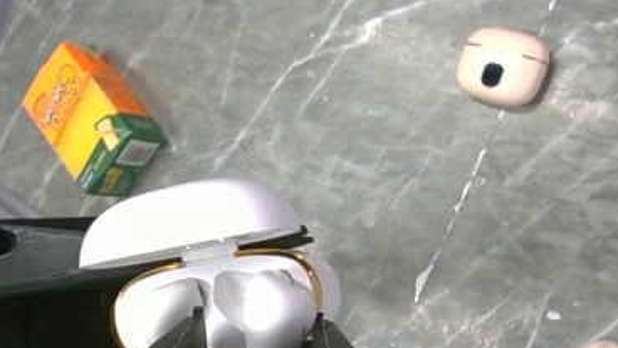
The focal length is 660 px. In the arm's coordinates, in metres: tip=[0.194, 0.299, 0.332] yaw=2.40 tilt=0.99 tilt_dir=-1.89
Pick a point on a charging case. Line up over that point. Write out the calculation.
Charging case: pixel (205, 227)
Going straight down, the gripper lands at: (255, 330)
Error right in the image ~ -0.006 m
Error up in the image ~ 0.023 m
Image right, in the arm's axes = (cos(yaw), sin(yaw)) = (cos(2.40), sin(2.40)) = (-0.737, 0.675)
Image up, in the arm's axes = (-sin(yaw), cos(yaw)) = (-0.675, -0.737)
Move = error right * image right + error up * image up = -0.006 * (-0.737, 0.675) + 0.023 * (-0.675, -0.737) = (-0.011, -0.021) m
Target = tip + move = (0.194, 0.299) + (-0.011, -0.021) = (0.183, 0.278) m
Distance to move = sqrt((-0.011)**2 + (-0.021)**2) = 0.024 m
Lined up before the move (within 0.02 m)? 0.024 >= 0.02, so no
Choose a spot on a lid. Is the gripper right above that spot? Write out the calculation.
Lid: pixel (168, 222)
Going straight down, the gripper lands at: (255, 330)
Error right in the image ~ -0.013 m
Error up in the image ~ 0.025 m
Image right, in the arm's axes = (cos(yaw), sin(yaw)) = (cos(2.40), sin(2.40)) = (-0.737, 0.675)
Image up, in the arm's axes = (-sin(yaw), cos(yaw)) = (-0.675, -0.737)
Move = error right * image right + error up * image up = -0.013 * (-0.737, 0.675) + 0.025 * (-0.675, -0.737) = (-0.007, -0.027) m
Target = tip + move = (0.194, 0.299) + (-0.007, -0.027) = (0.187, 0.272) m
Distance to move = sqrt((-0.007)**2 + (-0.027)**2) = 0.028 m
Lined up (within 0.02 m)? 0.028 >= 0.02, so no
